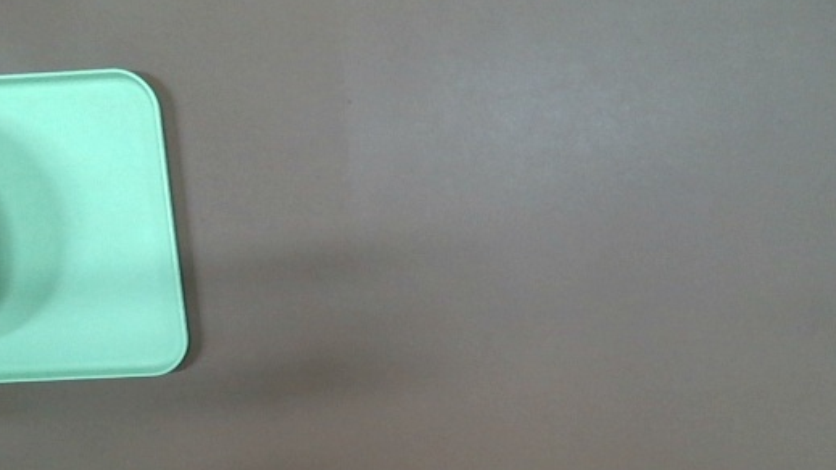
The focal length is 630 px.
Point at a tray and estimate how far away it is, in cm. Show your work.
Pixel: (55, 155)
Edges: (29, 74), (43, 378)
Size in pixels = sqrt((43 - 29)^2 + (378 - 74)^2) = 304 px
Real size: about 26.9 cm
Distance = focal length * real size / size in pixels = 630 * 26.9 / 304 = 55.7 cm
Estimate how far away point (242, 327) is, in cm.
56.6
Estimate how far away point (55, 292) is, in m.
0.558
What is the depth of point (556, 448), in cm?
58.5
